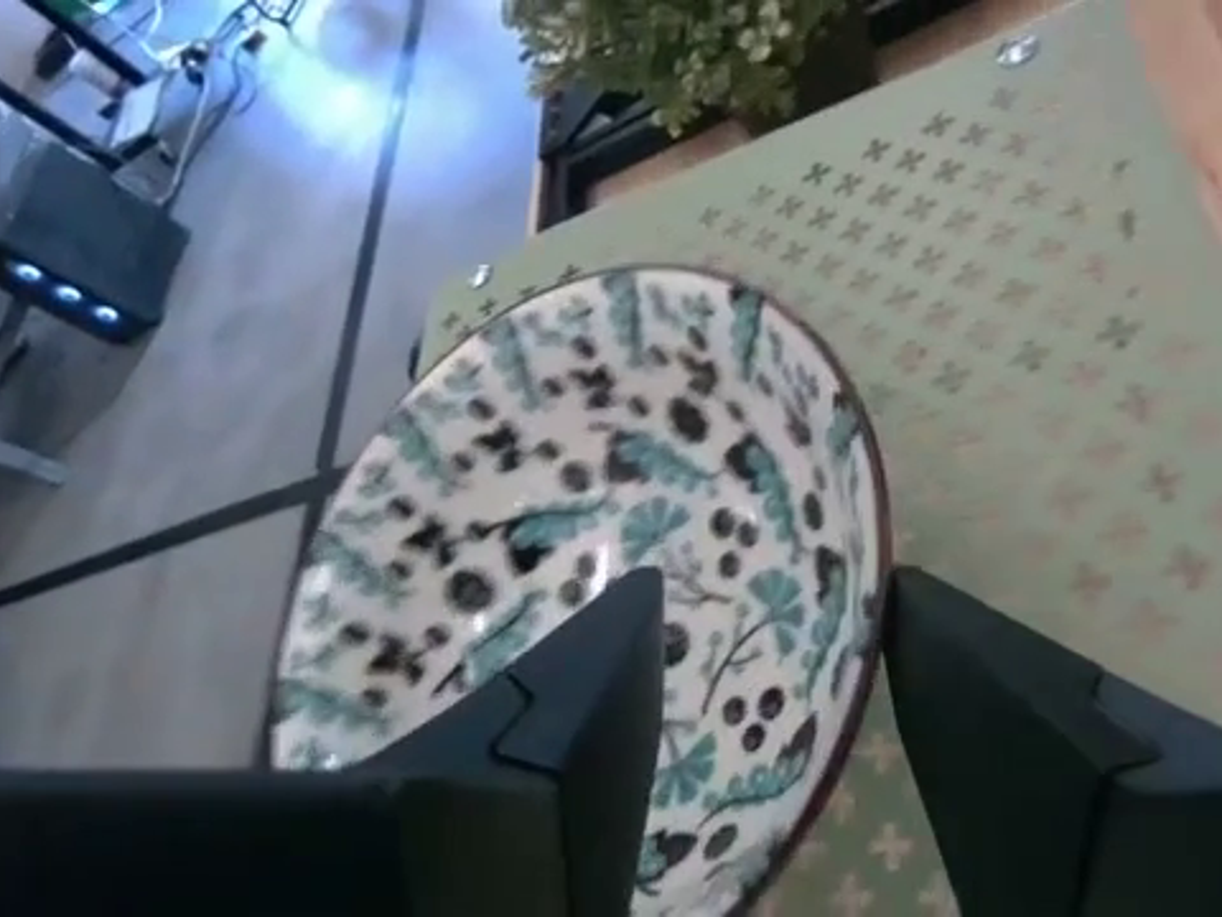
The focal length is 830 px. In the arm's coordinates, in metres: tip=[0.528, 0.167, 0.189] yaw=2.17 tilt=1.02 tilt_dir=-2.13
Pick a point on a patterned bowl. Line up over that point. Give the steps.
Patterned bowl: at (632, 431)
Going straight down, the gripper lands at: (924, 701)
Error right in the picture ~ -0.040 m
Error up in the picture ~ 0.053 m
Picture right, in the arm's axes = (cos(yaw), sin(yaw)) = (cos(2.17), sin(2.17)) = (-0.564, 0.826)
Picture up, in the arm's axes = (-sin(yaw), cos(yaw)) = (-0.826, -0.564)
Move = error right * picture right + error up * picture up = -0.040 * (-0.564, 0.826) + 0.053 * (-0.826, -0.564) = (-0.021, -0.063) m
New position = tip + move = (0.528, 0.167) + (-0.021, -0.063) = (0.507, 0.104) m
Length of the move = sqrt((-0.021)**2 + (-0.063)**2) = 0.066 m
Lined up to begin with (within 0.02 m)? 0.066 >= 0.02, so no
